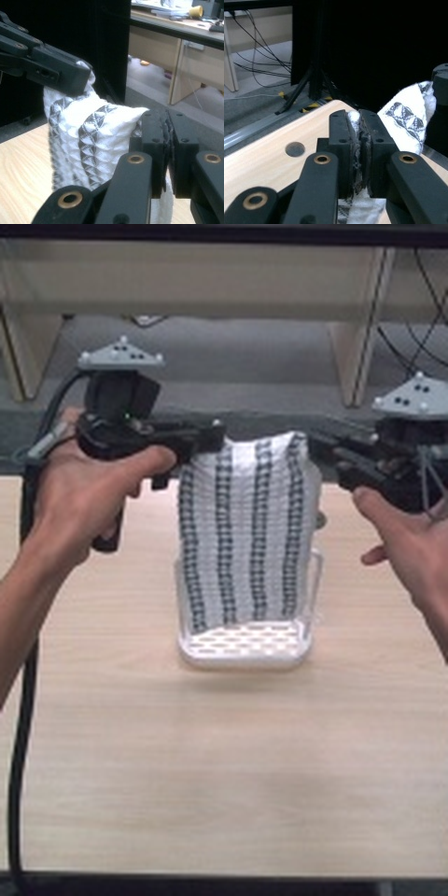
Q: Estimate the distance between the camera and the spot at (211, 76). Measure in cm. Round it. Write numbers in words.
A: One hundred forty-six centimetres
Q: Depth estimate for the cloth near (85, 135), please. Measure in cm. Round it. Write numbers in words.
A: Twelve centimetres
Q: Length of the straight line joining the cloth near (85, 135) and the spot at (51, 27) in cm? Round it. Write numbers in words.
A: One hundred thirty-six centimetres
Q: What is the depth value of the spot at (11, 99) in cm? Round it. Write numbers in words.
A: One hundred forty-four centimetres
Q: Checking: how far is the spot at (51, 27) from my camera right now in cm? Round it. Write numbers in words.
A: One hundred thirty-one centimetres
Q: How far away from the viewer does the spot at (32, 91) sit in cm? Round it. Write numbers in words.
A: One hundred fifty centimetres
Q: What's the camera depth reading for the spot at (75, 23) in cm? Round it. Write numbers in words.
A: One hundred thirty-eight centimetres
Q: In this photo, does the spot at (197, 66) lie less than 370 centimetres from the point the shot was taken from?
A: Yes
